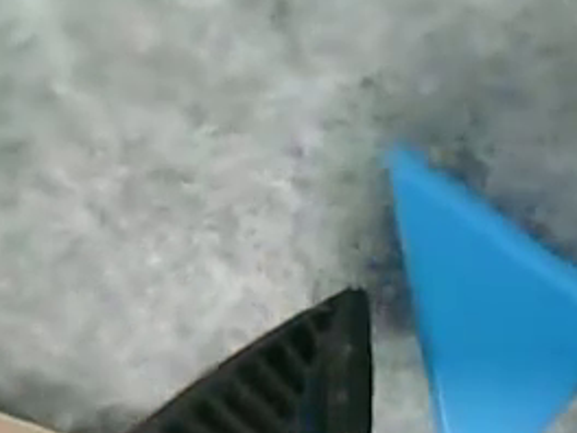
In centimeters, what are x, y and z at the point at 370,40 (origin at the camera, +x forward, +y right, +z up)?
(11.5, 0.9, 2.1)

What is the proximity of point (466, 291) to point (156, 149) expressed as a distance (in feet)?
0.137

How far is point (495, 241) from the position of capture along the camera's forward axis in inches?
4.42

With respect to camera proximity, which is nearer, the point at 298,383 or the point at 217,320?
the point at 298,383

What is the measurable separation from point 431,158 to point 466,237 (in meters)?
0.011

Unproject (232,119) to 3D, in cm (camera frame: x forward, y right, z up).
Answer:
(12.2, -0.7, 1.2)

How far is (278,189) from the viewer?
0.405 ft

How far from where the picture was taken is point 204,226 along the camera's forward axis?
127mm

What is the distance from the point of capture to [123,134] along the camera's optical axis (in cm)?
12.5

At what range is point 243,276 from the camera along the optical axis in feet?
0.420

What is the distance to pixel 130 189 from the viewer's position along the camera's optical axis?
0.127 metres

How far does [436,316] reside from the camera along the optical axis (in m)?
0.115

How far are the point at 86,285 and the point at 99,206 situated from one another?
0.036 feet

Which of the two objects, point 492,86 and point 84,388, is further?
point 84,388

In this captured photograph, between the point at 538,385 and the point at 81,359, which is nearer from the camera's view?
the point at 538,385

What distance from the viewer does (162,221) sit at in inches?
5.03

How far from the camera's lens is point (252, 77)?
0.120m

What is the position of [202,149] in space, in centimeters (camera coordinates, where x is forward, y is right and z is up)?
(12.4, -1.0, 0.8)

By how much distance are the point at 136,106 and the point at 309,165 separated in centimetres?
2.2

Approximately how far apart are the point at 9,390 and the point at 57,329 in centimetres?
1.1
